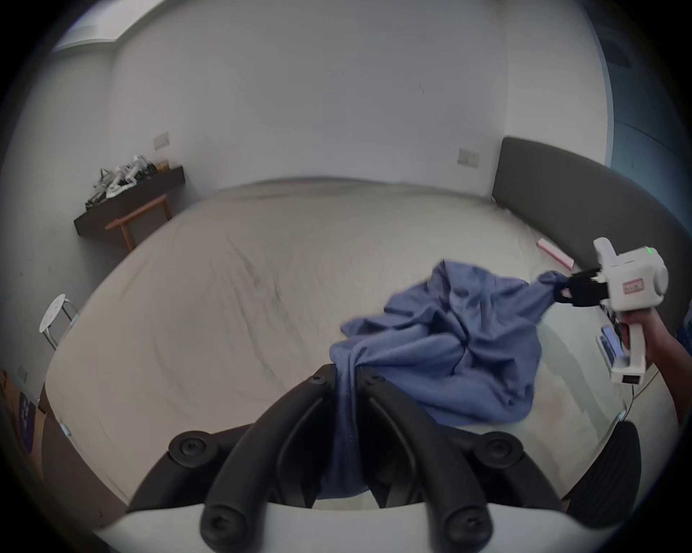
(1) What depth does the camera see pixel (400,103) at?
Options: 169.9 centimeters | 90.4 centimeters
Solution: 90.4 centimeters
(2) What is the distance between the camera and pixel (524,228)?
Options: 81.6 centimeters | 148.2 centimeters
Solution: 81.6 centimeters
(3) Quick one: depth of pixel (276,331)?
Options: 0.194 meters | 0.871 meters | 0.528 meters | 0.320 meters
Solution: 0.320 meters
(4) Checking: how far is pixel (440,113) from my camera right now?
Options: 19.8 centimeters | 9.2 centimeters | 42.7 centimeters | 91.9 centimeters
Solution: 91.9 centimeters
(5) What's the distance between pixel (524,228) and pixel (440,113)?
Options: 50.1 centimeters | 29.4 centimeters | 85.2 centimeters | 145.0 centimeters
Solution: 85.2 centimeters
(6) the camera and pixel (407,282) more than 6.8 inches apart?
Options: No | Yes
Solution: Yes
